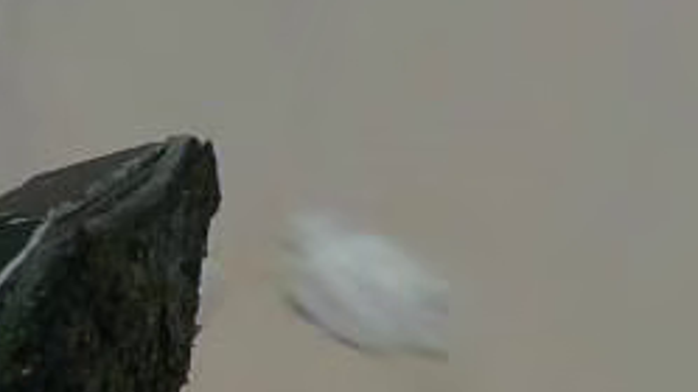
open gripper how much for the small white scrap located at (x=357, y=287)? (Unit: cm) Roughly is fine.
4
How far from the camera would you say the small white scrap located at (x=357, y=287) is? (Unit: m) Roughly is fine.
0.44
